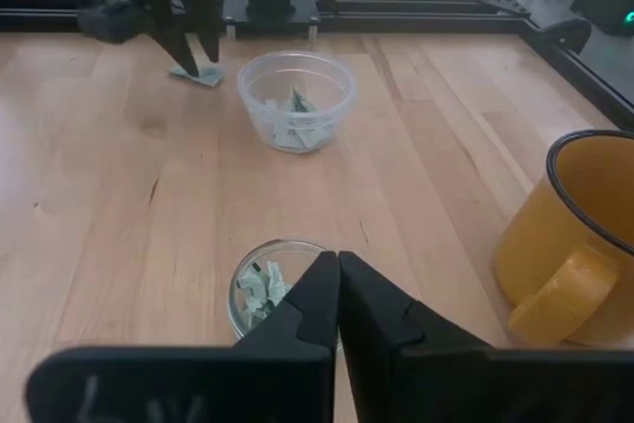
Rotating the image by a full turn, which half holds the amber mug, left or right?
=> right
Looking at a transparency of this image from its reverse side, is the handle to the left or right?
=> left
